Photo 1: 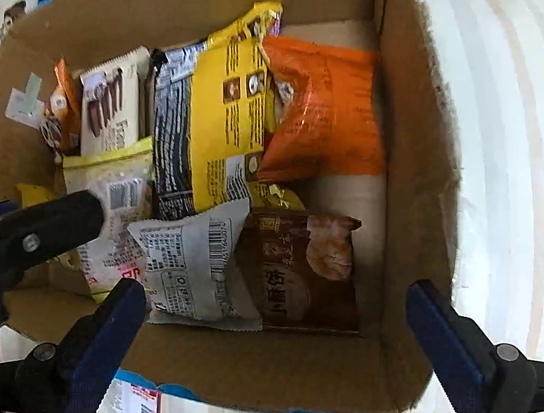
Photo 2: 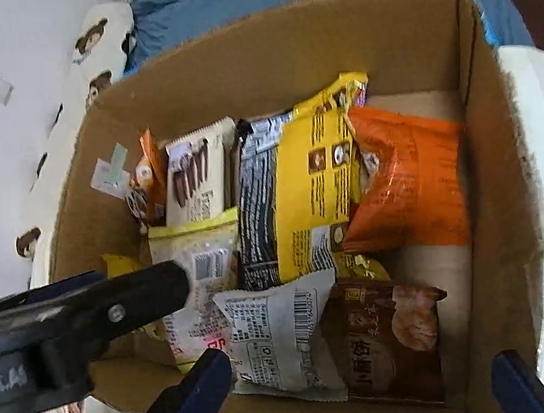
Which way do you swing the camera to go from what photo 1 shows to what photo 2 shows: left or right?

left

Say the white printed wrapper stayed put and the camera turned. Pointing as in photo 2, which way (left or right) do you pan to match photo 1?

right

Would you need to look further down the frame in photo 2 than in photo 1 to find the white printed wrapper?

yes

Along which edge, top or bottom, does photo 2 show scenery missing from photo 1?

top

